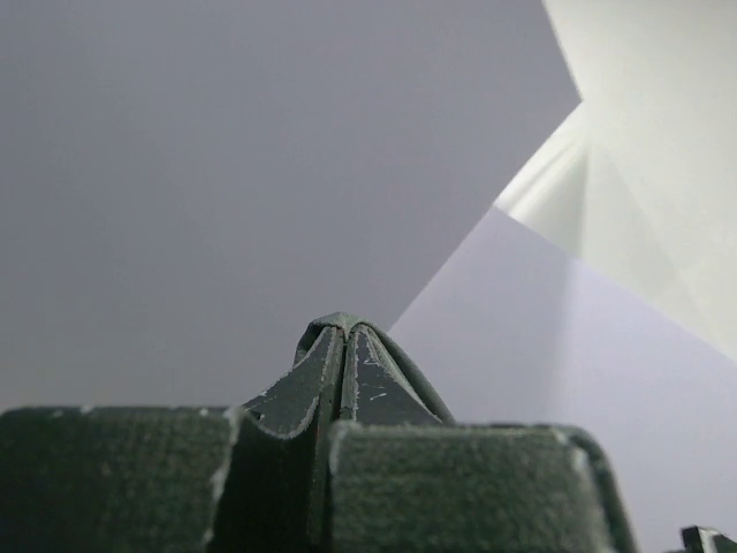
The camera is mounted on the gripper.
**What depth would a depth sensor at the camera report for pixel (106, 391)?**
roughly 643 mm

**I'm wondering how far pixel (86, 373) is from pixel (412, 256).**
roughly 553 mm

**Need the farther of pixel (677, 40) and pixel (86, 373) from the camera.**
pixel (677, 40)

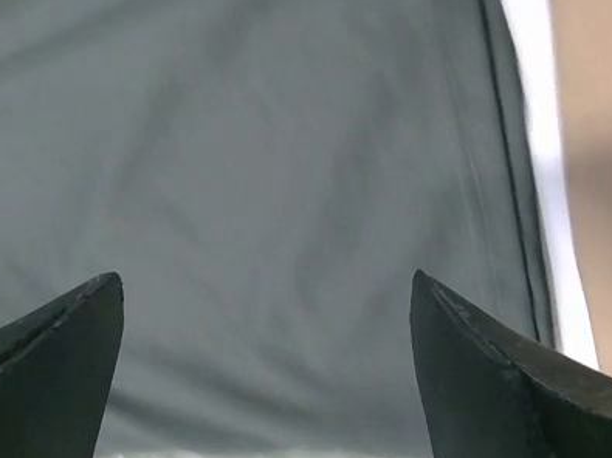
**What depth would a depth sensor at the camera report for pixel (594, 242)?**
roughly 179 mm

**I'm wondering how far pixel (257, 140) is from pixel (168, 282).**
roughly 92 mm

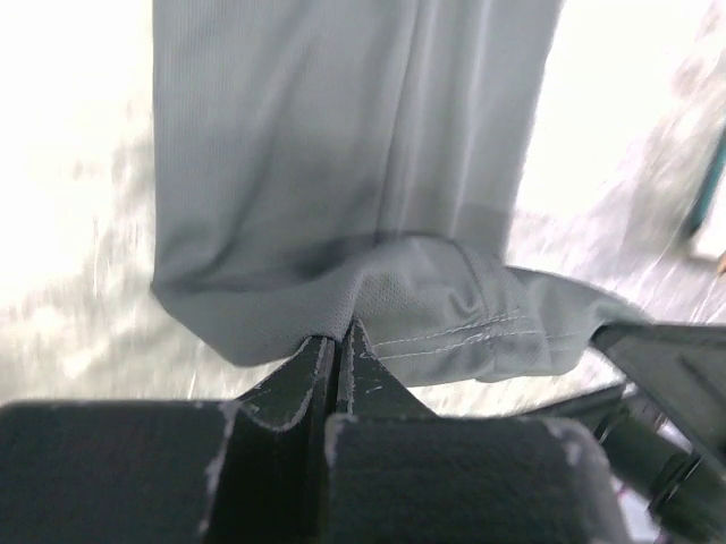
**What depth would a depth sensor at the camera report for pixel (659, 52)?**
roughly 301 mm

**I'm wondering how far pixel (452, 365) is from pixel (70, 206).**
roughly 160 mm

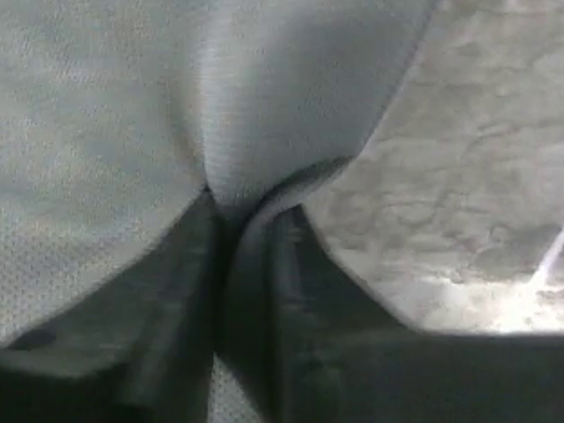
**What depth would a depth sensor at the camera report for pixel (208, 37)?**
roughly 130 mm

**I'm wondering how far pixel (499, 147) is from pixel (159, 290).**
roughly 79 mm

